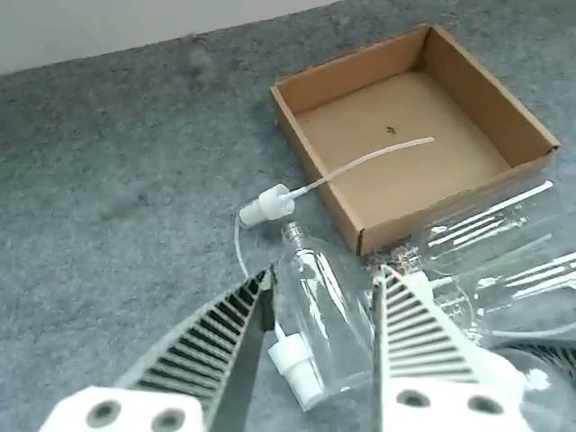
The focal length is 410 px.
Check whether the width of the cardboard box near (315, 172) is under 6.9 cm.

No

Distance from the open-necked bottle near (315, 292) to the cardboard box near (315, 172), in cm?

8.5 cm or so.

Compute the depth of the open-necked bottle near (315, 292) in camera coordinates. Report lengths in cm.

About 28.1 cm.

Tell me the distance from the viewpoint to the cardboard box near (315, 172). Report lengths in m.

That's 0.292 m.

